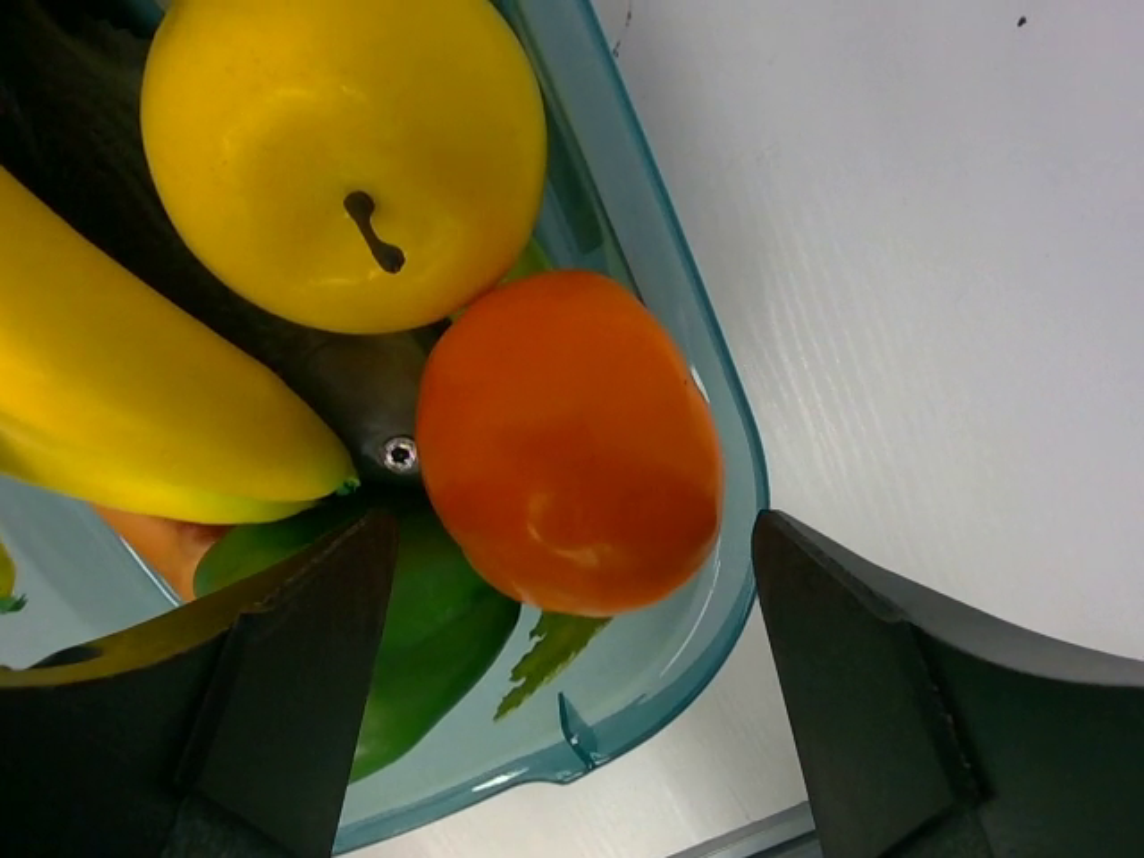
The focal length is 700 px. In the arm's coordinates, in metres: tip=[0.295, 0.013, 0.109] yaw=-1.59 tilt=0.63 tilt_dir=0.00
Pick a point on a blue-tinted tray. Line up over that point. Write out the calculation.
Blue-tinted tray: at (605, 218)
Where the gripper would land: (570, 527)
Gap right in the picture: about 0.008 m
Gap up in the picture: about 0.064 m
Picture right, in the arm's axes = (cos(yaw), sin(yaw)) = (cos(-1.59), sin(-1.59)) = (-0.019, -1.000)
Picture up, in the arm's axes = (-sin(yaw), cos(yaw)) = (1.000, -0.019)
Move = gap right * picture right + gap up * picture up = 0.008 * (-0.019, -1.000) + 0.064 * (1.000, -0.019) = (0.064, -0.009) m
Target = tip + move = (0.295, 0.013) + (0.064, -0.009) = (0.359, 0.004) m
Length of the move = sqrt(0.064^2 + (-0.009)^2) = 0.065 m
Lined up to begin with (within 0.02 m)? 0.065 >= 0.02, so no
